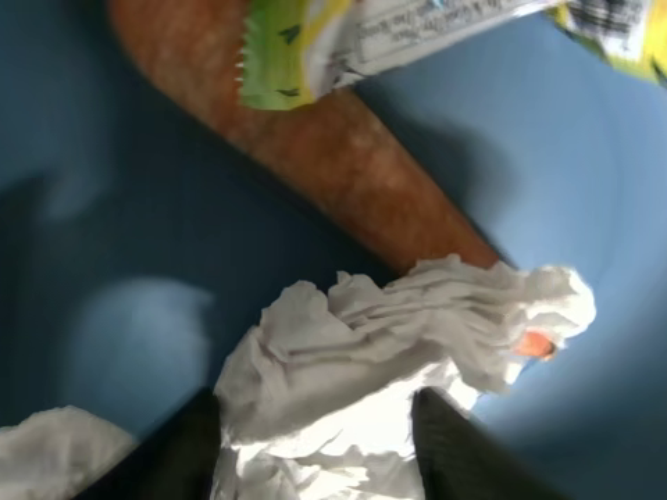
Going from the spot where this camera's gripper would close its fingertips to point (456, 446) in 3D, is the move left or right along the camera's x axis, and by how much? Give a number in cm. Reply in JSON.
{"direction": "right", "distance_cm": 2.4}

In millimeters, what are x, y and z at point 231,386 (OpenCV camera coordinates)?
(-22, 29, 94)

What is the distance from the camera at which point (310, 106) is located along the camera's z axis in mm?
84

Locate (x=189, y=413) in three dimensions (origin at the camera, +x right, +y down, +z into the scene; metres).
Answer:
(-0.025, 0.029, 0.078)

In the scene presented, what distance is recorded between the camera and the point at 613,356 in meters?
0.127

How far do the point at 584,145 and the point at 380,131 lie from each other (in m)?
0.059

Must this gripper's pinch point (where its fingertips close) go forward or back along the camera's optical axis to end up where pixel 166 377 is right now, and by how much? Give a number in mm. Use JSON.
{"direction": "forward", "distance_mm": 21}

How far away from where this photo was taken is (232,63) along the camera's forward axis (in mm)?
81

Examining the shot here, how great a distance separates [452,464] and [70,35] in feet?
0.347

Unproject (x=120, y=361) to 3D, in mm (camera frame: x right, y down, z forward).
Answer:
(-54, 28, 110)

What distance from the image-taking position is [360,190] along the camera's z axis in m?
0.093

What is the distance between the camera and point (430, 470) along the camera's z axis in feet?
0.273

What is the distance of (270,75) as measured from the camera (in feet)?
0.261

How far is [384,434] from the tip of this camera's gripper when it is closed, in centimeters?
1.9

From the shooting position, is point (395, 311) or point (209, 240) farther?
point (209, 240)

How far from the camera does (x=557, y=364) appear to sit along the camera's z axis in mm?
132

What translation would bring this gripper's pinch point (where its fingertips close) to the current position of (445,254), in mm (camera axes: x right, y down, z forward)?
(29, -33, 4)

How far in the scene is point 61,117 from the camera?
0.303 ft

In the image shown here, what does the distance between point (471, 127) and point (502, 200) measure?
21 mm

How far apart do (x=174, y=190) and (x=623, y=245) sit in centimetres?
11.7

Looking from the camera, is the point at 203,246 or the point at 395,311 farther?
the point at 203,246

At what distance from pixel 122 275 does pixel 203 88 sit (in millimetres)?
51

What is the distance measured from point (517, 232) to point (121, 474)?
10.6 cm

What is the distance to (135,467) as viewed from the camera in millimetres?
60
